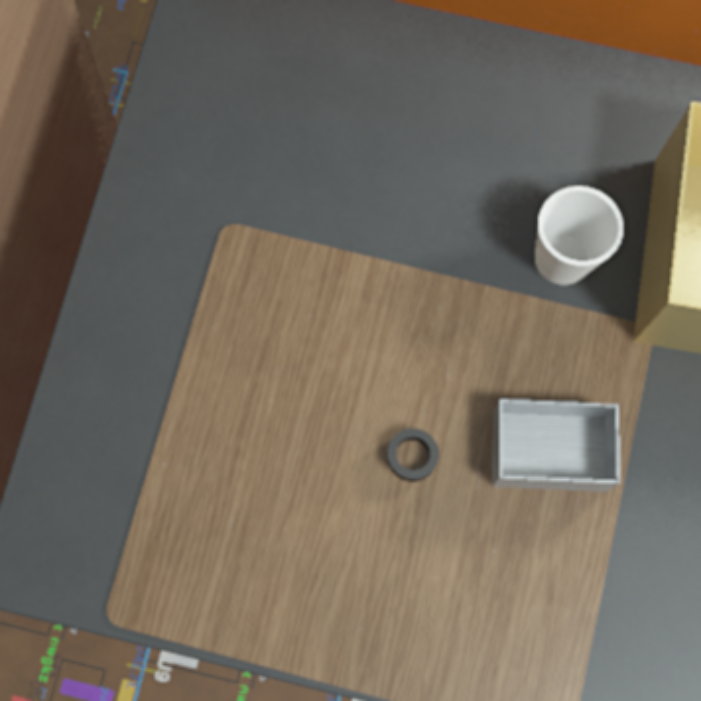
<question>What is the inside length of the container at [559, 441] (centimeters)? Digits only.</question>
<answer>10.4</answer>
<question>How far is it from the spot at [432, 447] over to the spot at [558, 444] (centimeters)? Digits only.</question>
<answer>12.3</answer>
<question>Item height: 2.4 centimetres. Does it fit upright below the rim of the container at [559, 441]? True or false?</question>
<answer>true</answer>
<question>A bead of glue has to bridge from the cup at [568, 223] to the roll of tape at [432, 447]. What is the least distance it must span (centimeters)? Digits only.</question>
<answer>19.7</answer>
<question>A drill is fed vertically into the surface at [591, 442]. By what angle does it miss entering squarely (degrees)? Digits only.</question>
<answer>0</answer>
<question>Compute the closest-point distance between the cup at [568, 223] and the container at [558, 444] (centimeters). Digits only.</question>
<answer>12.5</answer>
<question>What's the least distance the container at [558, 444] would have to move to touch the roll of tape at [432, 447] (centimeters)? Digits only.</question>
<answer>5.2</answer>
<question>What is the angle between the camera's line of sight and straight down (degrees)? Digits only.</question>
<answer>16</answer>
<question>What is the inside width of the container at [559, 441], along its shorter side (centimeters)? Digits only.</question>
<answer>6.9</answer>
